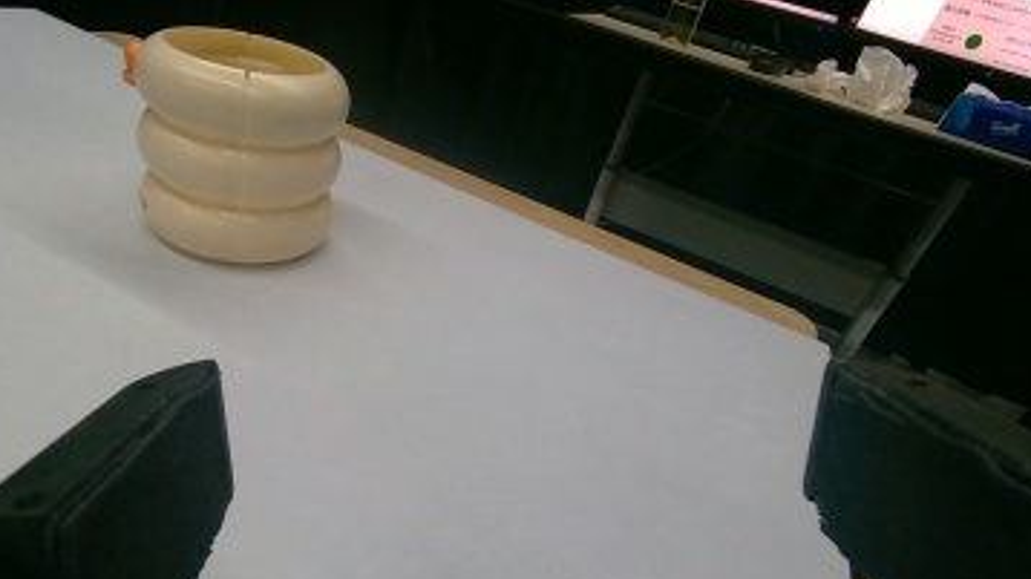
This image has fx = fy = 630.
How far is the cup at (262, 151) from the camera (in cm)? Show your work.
Real span ≈ 9.8 cm
Edges: (136, 130), (337, 164)
Span in pixels = √((337 - 136)² + (164 - 130)²) = 204 px
Distance = focal length × real span / span in pixels = 630 × 9.8 / 204 = 30.3 cm
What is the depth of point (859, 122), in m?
1.035
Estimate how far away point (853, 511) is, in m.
0.078
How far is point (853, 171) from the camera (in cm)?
154.4
